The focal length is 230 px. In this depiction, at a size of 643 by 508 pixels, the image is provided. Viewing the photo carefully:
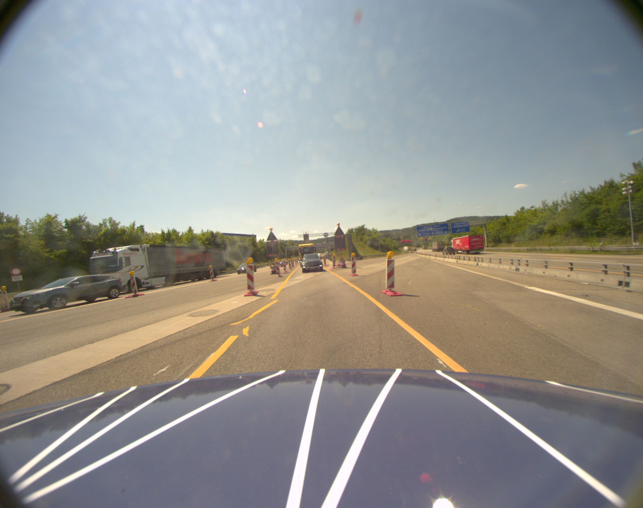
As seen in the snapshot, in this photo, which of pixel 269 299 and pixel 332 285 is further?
pixel 332 285

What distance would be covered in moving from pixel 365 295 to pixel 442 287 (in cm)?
397

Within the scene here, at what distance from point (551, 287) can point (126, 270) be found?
26.5 metres

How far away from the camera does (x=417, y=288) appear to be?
34.5 ft

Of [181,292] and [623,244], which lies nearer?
[181,292]

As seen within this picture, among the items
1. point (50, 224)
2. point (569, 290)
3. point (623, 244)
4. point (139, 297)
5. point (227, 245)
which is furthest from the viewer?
point (227, 245)

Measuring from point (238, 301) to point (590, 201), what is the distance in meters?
52.5

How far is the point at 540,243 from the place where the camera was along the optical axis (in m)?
45.3

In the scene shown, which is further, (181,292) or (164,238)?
(164,238)

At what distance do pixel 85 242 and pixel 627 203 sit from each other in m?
79.7

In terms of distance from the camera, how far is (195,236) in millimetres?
55330

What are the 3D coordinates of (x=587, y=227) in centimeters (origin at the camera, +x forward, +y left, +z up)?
(3354, -3932, 438)

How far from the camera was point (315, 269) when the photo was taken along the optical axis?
788 inches

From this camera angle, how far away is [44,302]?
10809 mm

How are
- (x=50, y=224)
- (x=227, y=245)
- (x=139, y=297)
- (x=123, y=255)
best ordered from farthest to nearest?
1. (x=227, y=245)
2. (x=50, y=224)
3. (x=123, y=255)
4. (x=139, y=297)

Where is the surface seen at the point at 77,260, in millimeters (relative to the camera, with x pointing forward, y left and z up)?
(36930, 40084, -610)

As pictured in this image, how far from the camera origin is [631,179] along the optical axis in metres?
30.3

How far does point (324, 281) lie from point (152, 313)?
8.84 meters

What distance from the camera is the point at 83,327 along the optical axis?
6.92 meters

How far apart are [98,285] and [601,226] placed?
55.8m

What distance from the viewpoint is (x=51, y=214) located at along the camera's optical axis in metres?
37.6

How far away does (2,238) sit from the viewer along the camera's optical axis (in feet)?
99.7

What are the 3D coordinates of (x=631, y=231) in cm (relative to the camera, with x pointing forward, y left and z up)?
(2820, -3855, 315)
